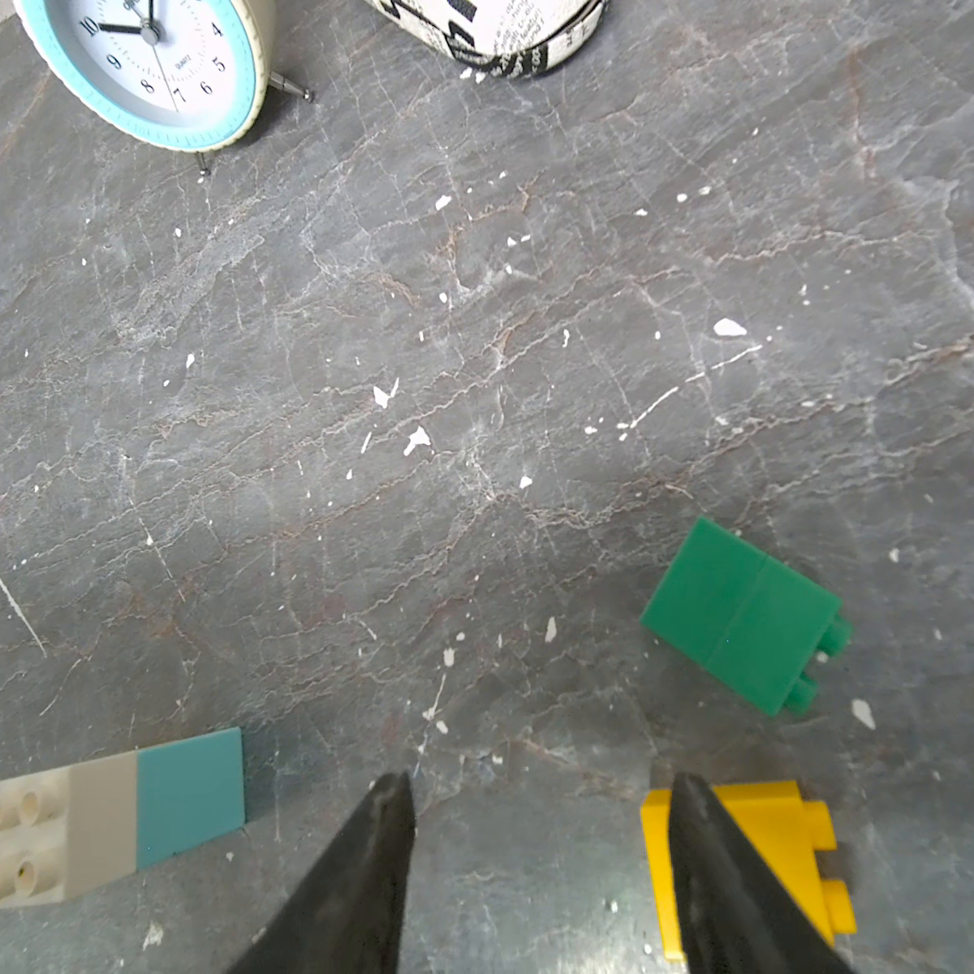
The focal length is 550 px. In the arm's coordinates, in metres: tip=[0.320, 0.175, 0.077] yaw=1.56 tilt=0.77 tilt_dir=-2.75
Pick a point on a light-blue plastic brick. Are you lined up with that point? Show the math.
Light-blue plastic brick: pixel (189, 795)
Going straight down, the gripper lands at: (630, 732)
Gap right in the image ≈ -0.145 m
Gap up in the image ≈ -0.025 m
Image right, in the arm's axes = (cos(yaw), sin(yaw)) = (cos(1.56), sin(1.56)) = (0.011, 1.000)
Image up, in the arm's axes = (-sin(yaw), cos(yaw)) = (-1.000, 0.011)
Move = gap right * image right + gap up * image up = -0.145 * (0.011, 1.000) + (-0.025) * (-1.000, 0.011) = (0.023, -0.145) m
New position = tip + move = (0.320, 0.175) + (0.023, -0.145) = (0.343, 0.030) m
Length of the move = sqrt(0.023^2 + (-0.145)^2) = 0.147 m
Lined up (within 0.02 m)? 0.147 >= 0.02, so no
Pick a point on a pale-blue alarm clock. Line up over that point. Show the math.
Pale-blue alarm clock: pixel (159, 59)
Going straight down, the gripper lands at: (630, 732)
Gap right in the image ≈ -0.176 m
Gap up in the image ≈ 0.235 m
Image right, in the arm's axes = (cos(yaw), sin(yaw)) = (cos(1.56), sin(1.56)) = (0.011, 1.000)
Image up, in the arm's axes = (-sin(yaw), cos(yaw)) = (-1.000, 0.011)
Move = gap right * image right + gap up * image up = -0.176 * (0.011, 1.000) + 0.235 * (-1.000, 0.011) = (-0.237, -0.173) m
New position = tip + move = (0.320, 0.175) + (-0.237, -0.173) = (0.083, 0.002) m
Length of the move = sqrt((-0.237)^2 + (-0.173)^2) = 0.293 m
Lined up before the move (within 0.02 m)? 0.293 >= 0.02, so no
